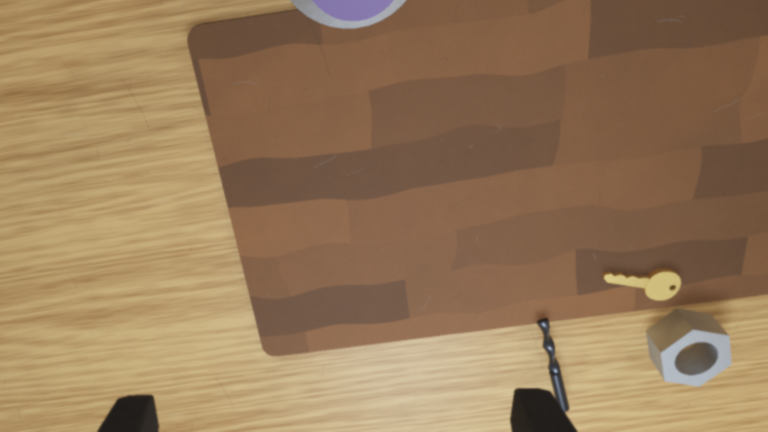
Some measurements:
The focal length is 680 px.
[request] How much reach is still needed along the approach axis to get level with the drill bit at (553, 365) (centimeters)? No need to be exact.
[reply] 22 cm
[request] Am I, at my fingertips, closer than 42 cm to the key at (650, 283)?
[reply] yes
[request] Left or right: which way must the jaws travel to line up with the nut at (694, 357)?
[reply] right
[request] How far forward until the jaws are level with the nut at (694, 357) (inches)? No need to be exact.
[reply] 9 in
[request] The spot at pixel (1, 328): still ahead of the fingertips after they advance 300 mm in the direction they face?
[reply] no
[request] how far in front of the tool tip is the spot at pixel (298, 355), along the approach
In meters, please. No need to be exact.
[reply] 0.23 m
